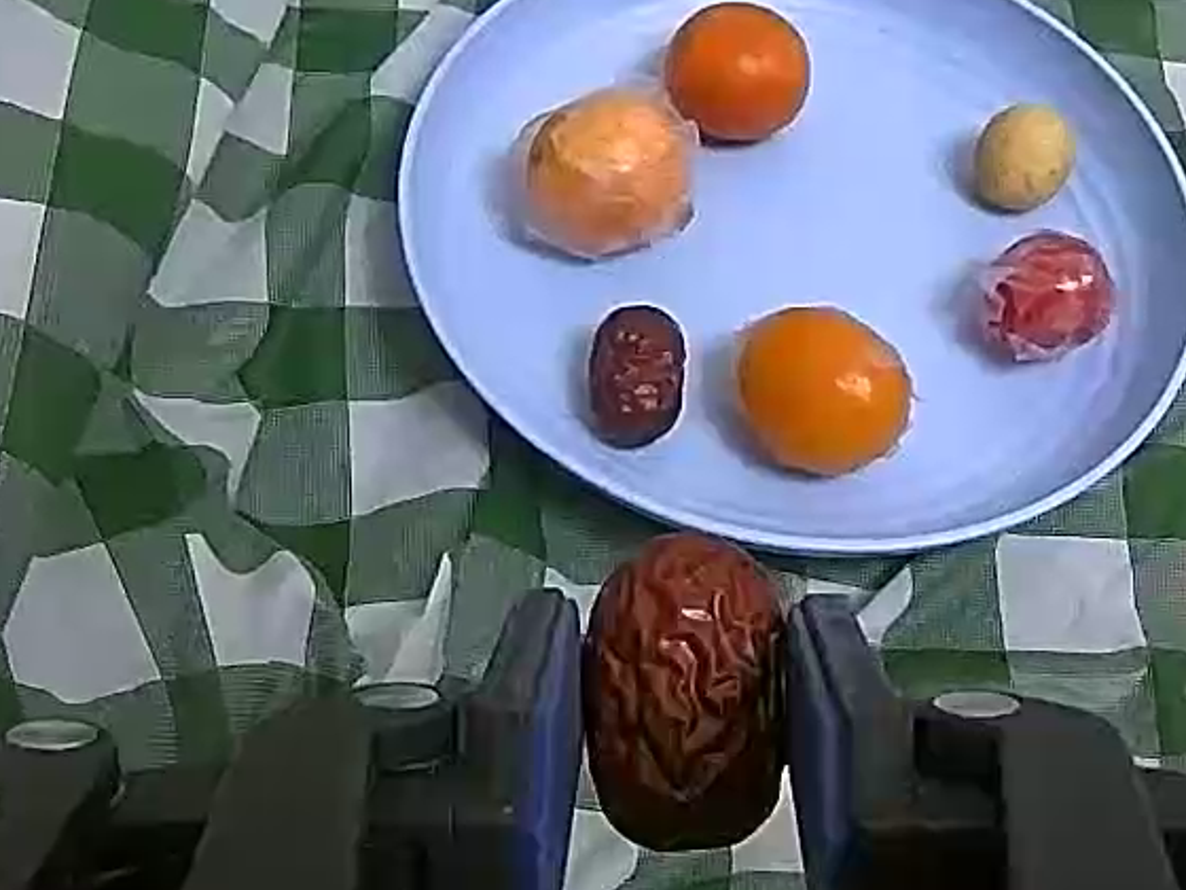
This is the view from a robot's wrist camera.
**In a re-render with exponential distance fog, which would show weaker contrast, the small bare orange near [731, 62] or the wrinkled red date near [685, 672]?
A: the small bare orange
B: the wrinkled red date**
A

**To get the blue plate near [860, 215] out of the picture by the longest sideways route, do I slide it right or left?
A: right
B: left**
B

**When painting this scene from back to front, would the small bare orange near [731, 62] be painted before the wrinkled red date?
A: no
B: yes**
B

